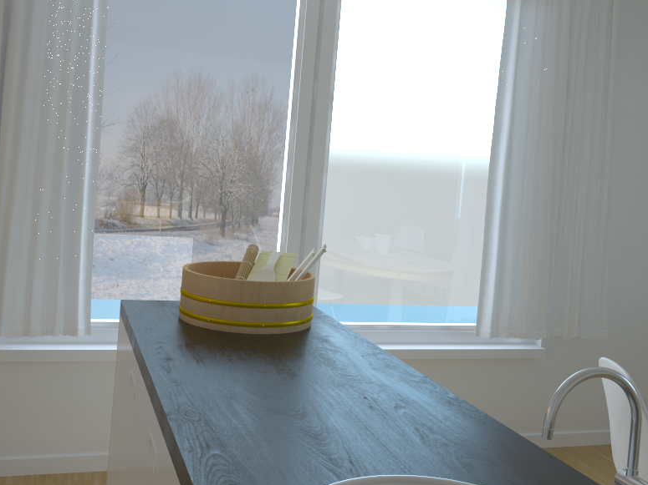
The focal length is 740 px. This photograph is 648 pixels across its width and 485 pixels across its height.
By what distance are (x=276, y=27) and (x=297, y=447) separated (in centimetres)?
261

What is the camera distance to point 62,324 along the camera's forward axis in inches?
122

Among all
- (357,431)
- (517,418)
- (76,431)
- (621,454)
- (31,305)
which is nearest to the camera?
(357,431)

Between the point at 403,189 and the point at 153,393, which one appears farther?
the point at 403,189

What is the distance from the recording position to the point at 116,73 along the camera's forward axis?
3217mm

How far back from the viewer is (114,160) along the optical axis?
3.26 metres

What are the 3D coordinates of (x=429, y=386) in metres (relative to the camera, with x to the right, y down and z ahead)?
(0.22, 0.30, 1.60)

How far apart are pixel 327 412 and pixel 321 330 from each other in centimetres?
69

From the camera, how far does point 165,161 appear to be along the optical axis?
3335 millimetres

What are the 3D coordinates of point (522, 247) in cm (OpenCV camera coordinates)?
(101, 2, 380)

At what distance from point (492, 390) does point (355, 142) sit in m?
1.49

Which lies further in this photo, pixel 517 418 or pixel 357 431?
pixel 517 418

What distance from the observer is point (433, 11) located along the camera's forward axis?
3.69 metres

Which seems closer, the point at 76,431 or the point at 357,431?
the point at 357,431

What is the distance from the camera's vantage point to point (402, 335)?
381 cm

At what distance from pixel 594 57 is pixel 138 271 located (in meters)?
2.58

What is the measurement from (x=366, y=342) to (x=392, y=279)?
6.07ft

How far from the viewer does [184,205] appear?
11.1 feet

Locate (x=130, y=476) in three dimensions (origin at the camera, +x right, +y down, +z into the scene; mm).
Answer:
(-442, 530, 1729)

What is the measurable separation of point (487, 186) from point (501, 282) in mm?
495

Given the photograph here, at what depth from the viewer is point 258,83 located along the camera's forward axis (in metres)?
3.43

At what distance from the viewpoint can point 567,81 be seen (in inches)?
151

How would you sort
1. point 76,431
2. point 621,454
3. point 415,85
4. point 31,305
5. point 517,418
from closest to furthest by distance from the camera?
1. point 621,454
2. point 31,305
3. point 76,431
4. point 415,85
5. point 517,418
